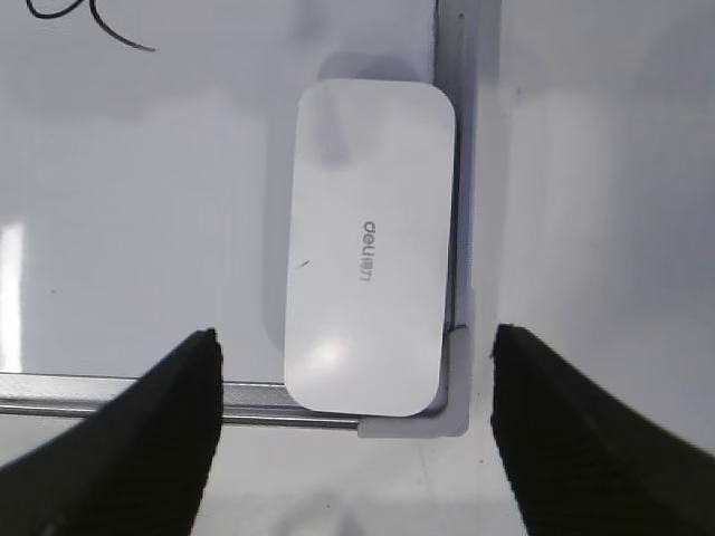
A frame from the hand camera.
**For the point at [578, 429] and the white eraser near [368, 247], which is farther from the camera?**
white eraser near [368, 247]

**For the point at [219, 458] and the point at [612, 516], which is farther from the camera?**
point at [219, 458]

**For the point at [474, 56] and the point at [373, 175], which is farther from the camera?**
point at [474, 56]

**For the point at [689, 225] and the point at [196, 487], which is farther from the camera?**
point at [689, 225]

